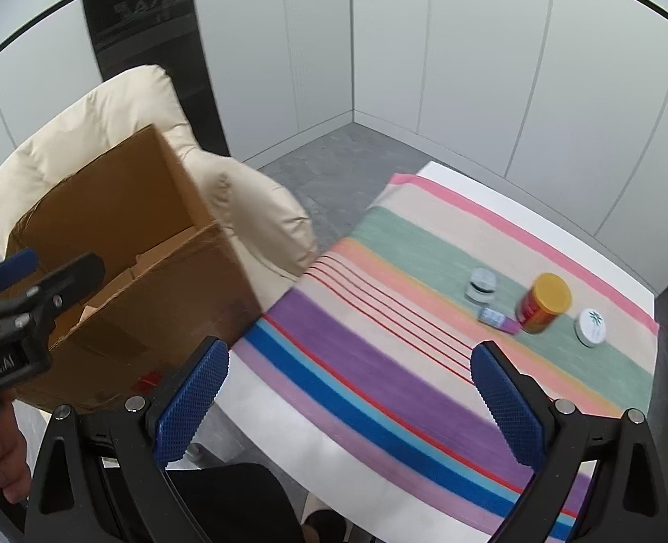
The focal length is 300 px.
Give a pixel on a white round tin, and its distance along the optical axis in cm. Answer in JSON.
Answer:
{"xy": [591, 327], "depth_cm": 29.3}

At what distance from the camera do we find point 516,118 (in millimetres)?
860

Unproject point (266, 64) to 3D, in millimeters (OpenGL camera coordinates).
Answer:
(-287, 835, -982)

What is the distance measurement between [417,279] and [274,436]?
10.23 inches

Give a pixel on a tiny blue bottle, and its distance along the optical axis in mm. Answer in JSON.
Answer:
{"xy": [494, 318], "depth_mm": 321}

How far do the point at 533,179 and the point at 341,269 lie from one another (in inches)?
40.97

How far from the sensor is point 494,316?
32.2 cm

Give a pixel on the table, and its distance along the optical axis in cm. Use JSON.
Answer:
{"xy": [288, 431], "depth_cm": 28.2}

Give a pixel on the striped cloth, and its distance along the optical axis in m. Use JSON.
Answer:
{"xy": [395, 373], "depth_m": 0.313}

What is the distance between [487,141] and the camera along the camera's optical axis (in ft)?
3.38

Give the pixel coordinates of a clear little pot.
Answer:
(481, 285)

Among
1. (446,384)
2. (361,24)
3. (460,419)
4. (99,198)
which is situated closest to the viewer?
(460,419)

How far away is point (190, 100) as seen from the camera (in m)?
0.88

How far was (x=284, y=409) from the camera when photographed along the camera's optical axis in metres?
0.30

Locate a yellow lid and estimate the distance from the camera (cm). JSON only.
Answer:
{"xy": [544, 302], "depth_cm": 27.9}

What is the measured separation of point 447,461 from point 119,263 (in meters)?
0.57

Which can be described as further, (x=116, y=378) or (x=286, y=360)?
(x=286, y=360)

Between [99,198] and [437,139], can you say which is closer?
[99,198]

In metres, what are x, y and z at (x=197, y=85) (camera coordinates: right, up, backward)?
(-0.511, 0.672, -0.854)

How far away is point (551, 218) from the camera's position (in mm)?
995

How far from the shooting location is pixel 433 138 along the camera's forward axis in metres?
1.23

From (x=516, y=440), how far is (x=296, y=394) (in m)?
0.27

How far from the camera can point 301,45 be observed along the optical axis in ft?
3.33
